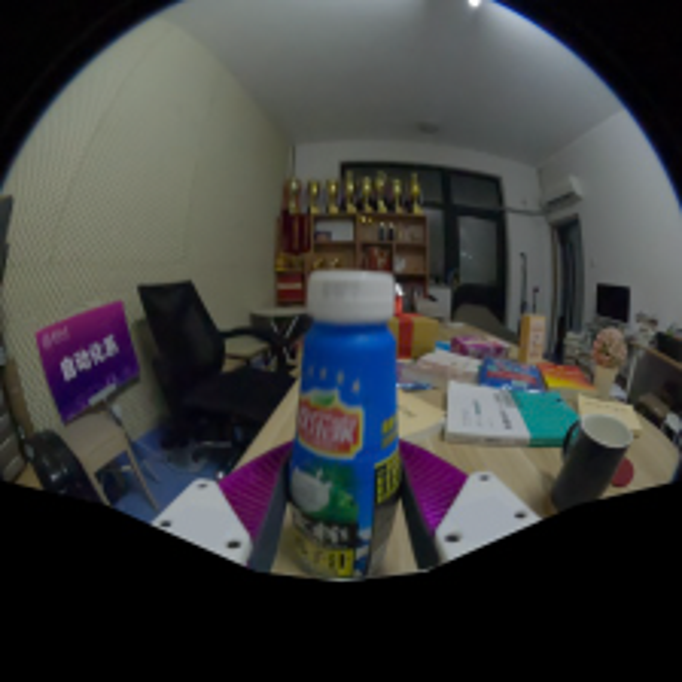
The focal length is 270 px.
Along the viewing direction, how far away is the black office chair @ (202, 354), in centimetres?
126

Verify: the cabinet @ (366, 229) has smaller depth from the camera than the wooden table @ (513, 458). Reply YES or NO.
NO

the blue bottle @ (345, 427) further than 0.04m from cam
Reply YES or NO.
YES

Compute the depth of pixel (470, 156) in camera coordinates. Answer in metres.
2.85

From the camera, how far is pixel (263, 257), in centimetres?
284

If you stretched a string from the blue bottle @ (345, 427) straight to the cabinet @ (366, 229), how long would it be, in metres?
3.34

